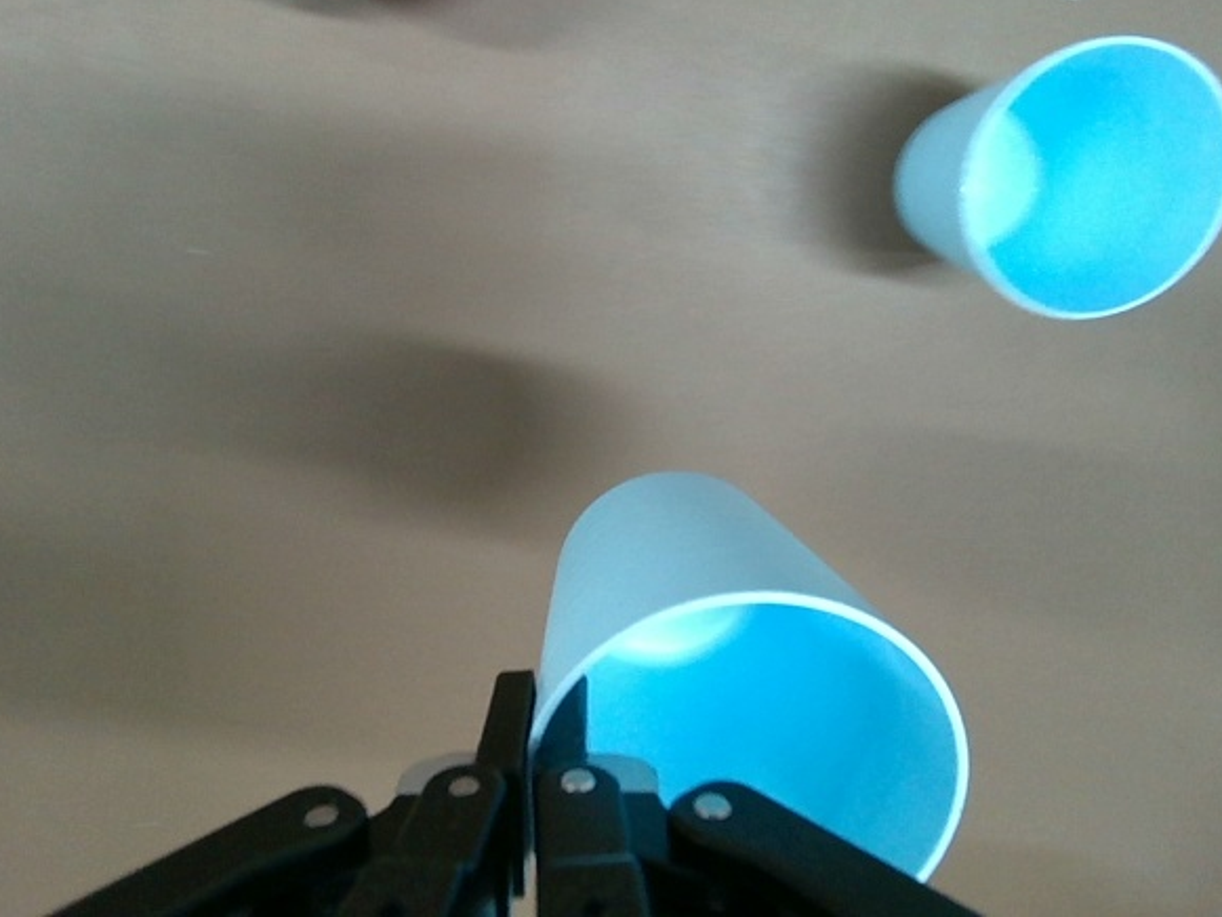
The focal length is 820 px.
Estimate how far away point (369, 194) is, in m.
0.305
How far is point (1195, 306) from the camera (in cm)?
32.0
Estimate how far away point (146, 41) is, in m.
0.288
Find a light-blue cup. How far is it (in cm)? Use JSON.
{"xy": [732, 663], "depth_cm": 20.8}
